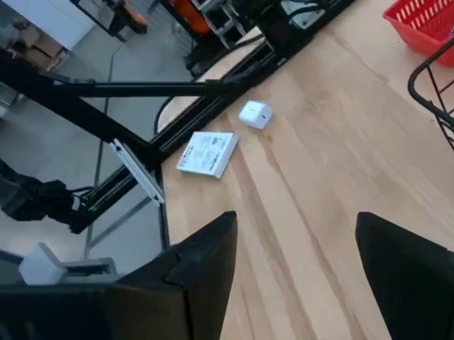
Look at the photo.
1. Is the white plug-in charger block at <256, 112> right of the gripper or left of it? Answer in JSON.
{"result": "left"}
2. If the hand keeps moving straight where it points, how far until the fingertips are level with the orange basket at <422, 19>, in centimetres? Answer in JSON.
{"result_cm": 36.6}
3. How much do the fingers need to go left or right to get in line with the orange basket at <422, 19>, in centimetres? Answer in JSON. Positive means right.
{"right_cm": 20.0}
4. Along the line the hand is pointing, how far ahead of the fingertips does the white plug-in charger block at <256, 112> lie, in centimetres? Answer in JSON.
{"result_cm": 41.3}
